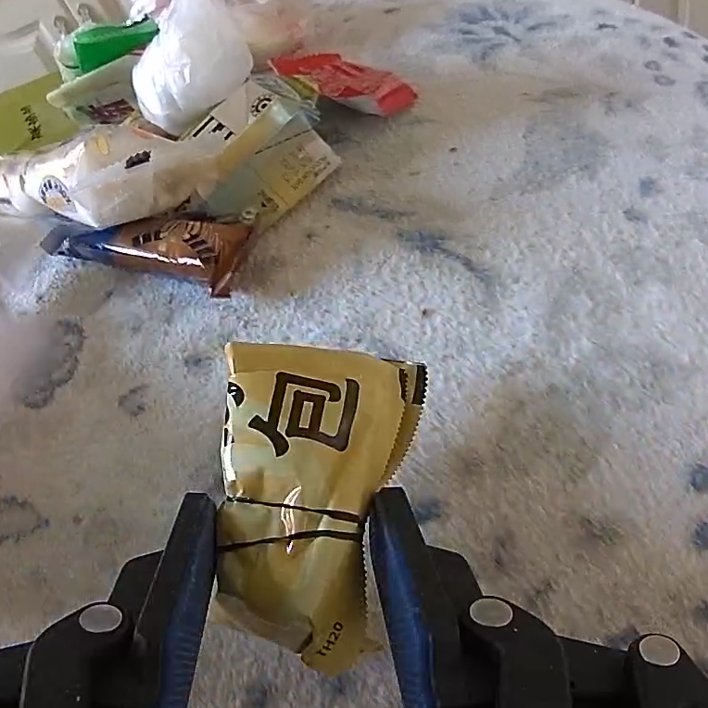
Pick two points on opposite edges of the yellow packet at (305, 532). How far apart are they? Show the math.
Actual span: about 6.5 cm
Edges: (291, 652), (328, 349)
Apparent span = sqrt((328 - 291)^2 + (652 - 349)^2) = 305 px
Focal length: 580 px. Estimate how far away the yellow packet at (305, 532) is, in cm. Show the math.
Distance = focal length * actual span / apparent span = 580 * 6.5 / 305 = 12.4 cm
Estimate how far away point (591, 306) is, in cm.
14.5
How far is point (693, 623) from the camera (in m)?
0.095
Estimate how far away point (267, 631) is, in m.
0.107
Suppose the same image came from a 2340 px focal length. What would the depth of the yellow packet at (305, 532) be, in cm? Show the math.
Distance = focal length * actual span / apparent span = 2340 * 6.5 / 305 = 49.9 cm
